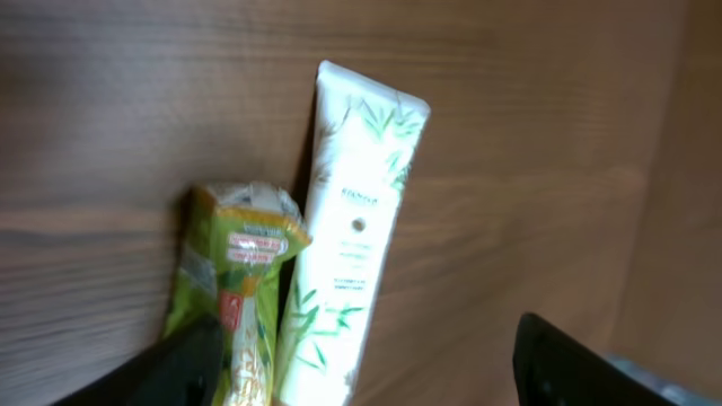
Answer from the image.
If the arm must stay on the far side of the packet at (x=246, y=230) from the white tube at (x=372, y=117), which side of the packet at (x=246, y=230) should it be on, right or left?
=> left
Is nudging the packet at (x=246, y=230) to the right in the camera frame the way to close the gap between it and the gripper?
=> yes
